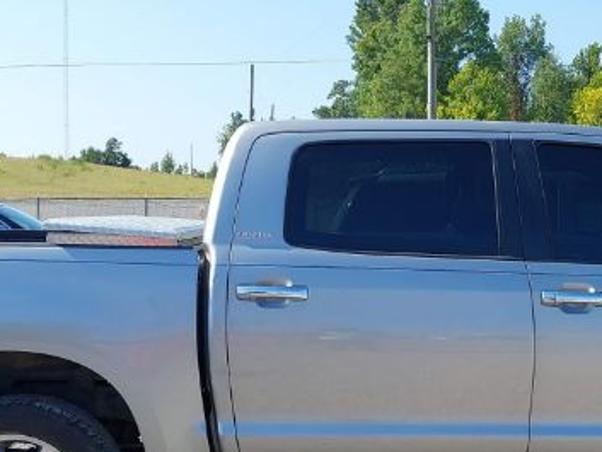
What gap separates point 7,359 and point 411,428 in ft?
5.51

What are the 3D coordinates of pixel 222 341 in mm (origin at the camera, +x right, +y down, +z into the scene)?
(-310, 463, 4289)

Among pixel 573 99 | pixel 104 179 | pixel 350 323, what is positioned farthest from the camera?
pixel 104 179

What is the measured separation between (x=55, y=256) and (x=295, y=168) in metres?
1.04

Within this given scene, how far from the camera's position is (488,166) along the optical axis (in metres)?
4.55

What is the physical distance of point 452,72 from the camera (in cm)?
5984

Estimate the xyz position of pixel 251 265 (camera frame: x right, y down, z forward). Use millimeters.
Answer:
(-196, 161, 4368)

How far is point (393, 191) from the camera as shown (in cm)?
454

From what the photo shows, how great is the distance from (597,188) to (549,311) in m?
0.63

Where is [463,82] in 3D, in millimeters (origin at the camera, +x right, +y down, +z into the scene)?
(7875, -6910, 52256)

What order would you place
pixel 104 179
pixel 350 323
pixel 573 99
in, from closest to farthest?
pixel 350 323
pixel 573 99
pixel 104 179

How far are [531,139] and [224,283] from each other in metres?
1.44

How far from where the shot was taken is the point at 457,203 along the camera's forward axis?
4.50 metres

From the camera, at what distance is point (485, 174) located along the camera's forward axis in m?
4.54

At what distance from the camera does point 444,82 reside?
57.8 metres

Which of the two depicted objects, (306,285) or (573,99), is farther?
(573,99)

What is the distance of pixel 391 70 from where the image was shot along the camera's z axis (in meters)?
53.9

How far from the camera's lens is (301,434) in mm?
4304

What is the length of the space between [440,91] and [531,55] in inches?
869

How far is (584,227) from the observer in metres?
4.43

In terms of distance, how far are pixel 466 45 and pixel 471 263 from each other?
189 feet

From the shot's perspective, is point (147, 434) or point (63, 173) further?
point (63, 173)
